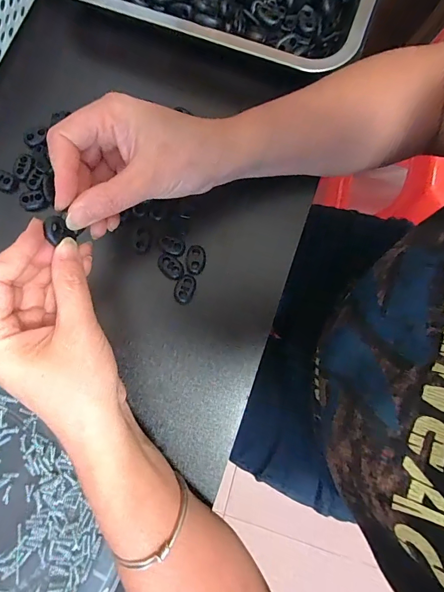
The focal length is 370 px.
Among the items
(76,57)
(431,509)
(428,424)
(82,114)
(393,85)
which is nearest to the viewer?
(82,114)

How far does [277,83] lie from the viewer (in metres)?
0.331

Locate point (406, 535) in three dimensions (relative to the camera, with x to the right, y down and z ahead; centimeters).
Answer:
(9.0, 11.9, 21.5)

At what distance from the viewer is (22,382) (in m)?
0.180

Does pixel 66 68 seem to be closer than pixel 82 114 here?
No

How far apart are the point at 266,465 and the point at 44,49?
0.510 metres

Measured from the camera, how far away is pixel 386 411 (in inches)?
9.94

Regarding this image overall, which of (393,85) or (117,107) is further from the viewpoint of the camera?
(393,85)

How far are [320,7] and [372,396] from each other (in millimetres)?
314

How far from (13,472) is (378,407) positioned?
25.1 centimetres

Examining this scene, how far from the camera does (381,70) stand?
29.9cm

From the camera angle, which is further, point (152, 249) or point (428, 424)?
point (152, 249)

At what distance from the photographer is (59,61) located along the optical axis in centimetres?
32.8

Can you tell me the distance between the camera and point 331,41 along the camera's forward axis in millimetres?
312

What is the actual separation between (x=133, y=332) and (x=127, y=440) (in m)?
0.139

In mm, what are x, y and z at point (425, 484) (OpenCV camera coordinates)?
(104, 98, 225)

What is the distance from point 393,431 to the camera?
0.244 m

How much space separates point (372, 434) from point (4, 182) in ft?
1.051

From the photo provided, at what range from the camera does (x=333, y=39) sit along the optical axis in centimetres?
31.2

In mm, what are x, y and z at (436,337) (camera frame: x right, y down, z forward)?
(129, 24, 255)

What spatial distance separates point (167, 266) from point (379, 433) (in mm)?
177

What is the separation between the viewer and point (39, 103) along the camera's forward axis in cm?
33.5

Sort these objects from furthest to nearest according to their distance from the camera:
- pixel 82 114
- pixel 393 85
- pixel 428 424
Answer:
pixel 393 85 > pixel 428 424 > pixel 82 114
